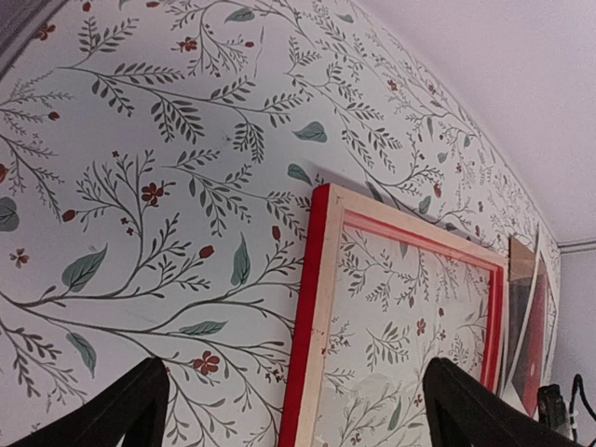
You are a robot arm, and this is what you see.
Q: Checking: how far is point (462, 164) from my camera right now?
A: 14.9 in.
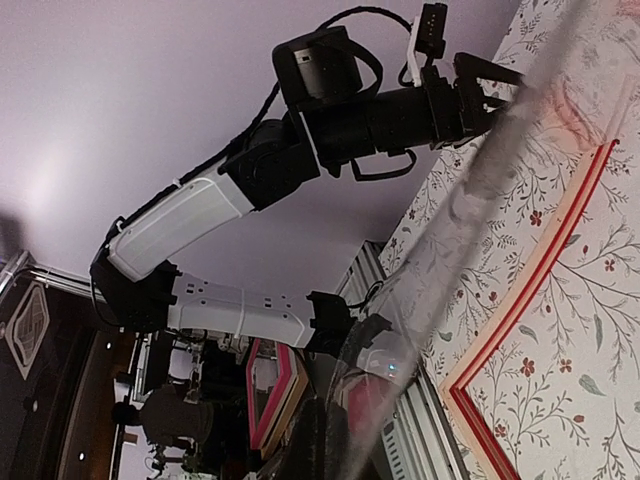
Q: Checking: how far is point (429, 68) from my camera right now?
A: 9.6 in.
